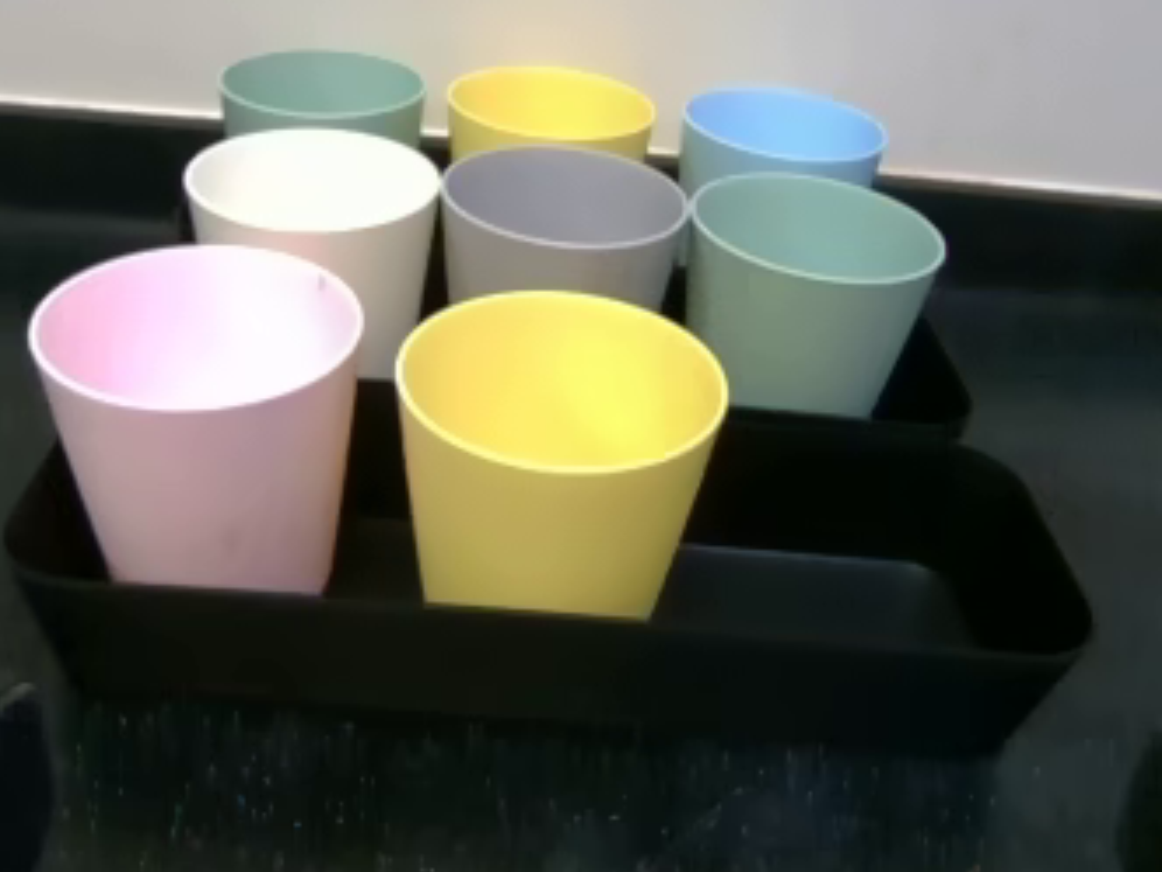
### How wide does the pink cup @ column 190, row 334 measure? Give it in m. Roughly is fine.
0.07

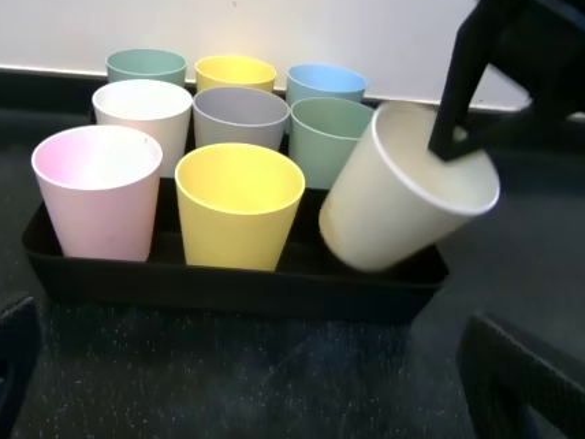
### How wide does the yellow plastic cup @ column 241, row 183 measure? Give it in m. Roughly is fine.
0.06

